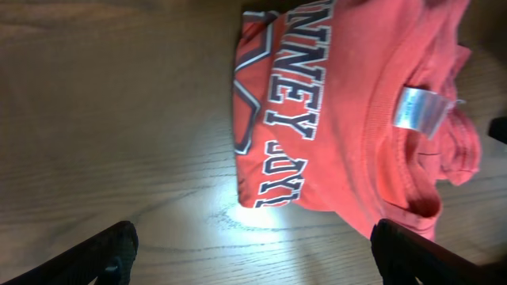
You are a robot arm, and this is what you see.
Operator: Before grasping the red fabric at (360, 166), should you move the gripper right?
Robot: yes
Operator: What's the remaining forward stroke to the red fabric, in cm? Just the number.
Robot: 9.6
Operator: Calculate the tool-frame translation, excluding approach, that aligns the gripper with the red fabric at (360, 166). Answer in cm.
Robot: right by 8.0, down by 2.9
